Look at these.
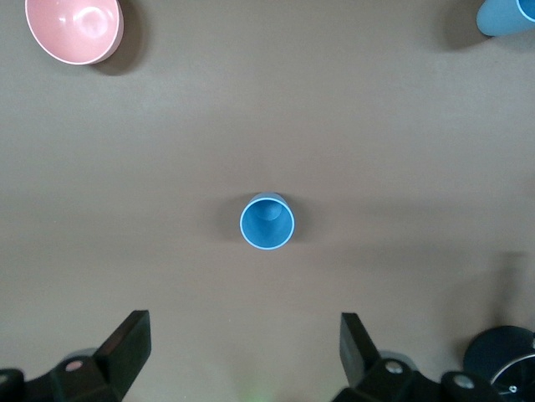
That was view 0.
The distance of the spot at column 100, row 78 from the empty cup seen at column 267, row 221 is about thirty-seven centimetres.
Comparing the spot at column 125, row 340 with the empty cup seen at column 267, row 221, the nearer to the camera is the spot at column 125, row 340.
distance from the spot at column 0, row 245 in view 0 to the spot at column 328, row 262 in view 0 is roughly sixty-two centimetres
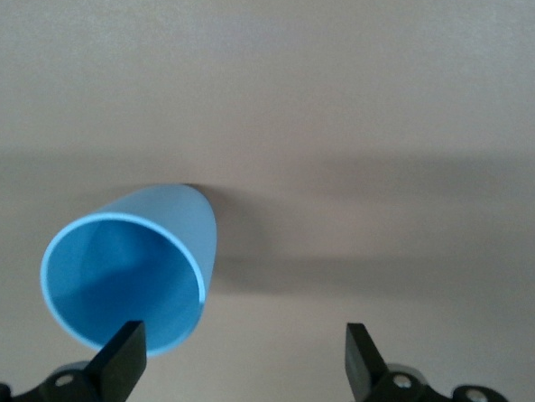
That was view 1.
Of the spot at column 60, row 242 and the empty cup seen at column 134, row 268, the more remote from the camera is the empty cup seen at column 134, row 268.
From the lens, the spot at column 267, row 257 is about twenty-seven centimetres away.
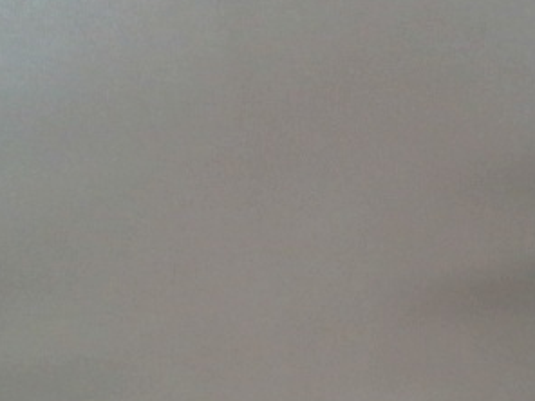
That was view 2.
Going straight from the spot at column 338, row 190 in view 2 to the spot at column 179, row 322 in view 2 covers seventeen centimetres.
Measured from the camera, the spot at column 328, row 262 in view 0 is fifty-nine centimetres away.
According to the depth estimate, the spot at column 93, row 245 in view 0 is sixty centimetres from the camera.
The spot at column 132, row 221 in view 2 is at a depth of fifty-seven centimetres.
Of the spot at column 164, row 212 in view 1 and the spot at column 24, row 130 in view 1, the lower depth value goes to the spot at column 164, row 212 in view 1.
